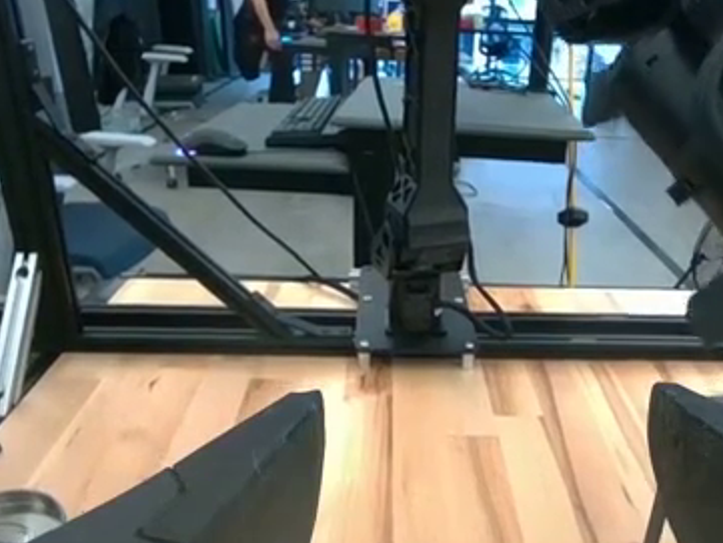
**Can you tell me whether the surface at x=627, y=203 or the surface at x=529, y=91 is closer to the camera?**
the surface at x=529, y=91

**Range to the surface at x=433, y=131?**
58.1 centimetres

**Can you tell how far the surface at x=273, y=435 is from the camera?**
8.5 centimetres

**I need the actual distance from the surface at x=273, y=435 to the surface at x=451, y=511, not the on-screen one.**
42.7 centimetres

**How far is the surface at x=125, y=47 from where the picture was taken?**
399.2 centimetres

